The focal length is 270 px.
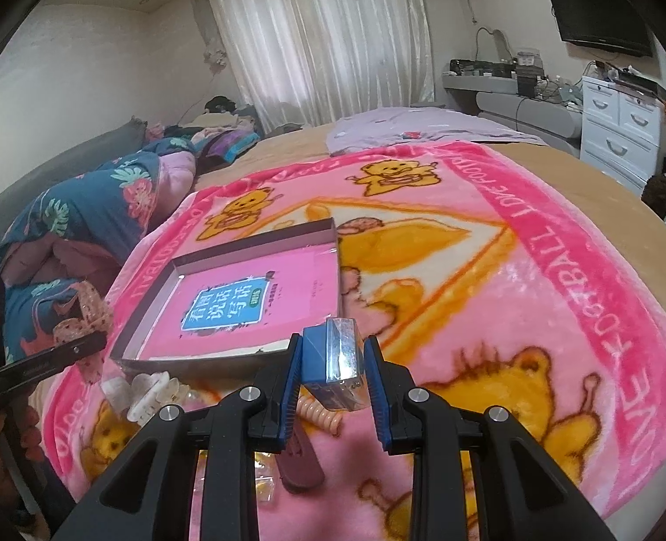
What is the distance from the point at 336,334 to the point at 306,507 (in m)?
0.146

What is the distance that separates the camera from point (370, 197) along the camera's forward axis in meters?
0.502

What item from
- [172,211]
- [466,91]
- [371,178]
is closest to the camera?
[371,178]

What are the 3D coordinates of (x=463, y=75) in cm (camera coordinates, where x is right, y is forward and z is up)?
(133.5, 198.5, 201.9)

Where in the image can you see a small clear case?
(340,357)

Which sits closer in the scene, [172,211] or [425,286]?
[425,286]

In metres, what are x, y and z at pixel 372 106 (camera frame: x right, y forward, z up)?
(0.399, 2.378, 1.691)

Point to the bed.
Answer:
(555,163)

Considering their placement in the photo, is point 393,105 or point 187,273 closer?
point 187,273

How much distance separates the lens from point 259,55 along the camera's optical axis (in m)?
1.985

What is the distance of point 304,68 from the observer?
6.857 ft

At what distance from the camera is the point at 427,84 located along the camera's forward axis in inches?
87.25

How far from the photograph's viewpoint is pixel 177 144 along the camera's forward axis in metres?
1.005

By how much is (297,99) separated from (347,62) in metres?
0.635

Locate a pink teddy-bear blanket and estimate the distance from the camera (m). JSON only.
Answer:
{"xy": [532, 269], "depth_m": 0.266}

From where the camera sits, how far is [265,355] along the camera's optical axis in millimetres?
214

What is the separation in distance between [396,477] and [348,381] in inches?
4.70

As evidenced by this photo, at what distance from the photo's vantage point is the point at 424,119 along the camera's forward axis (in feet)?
3.552

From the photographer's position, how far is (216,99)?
2179 mm

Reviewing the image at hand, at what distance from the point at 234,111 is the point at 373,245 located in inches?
104.12
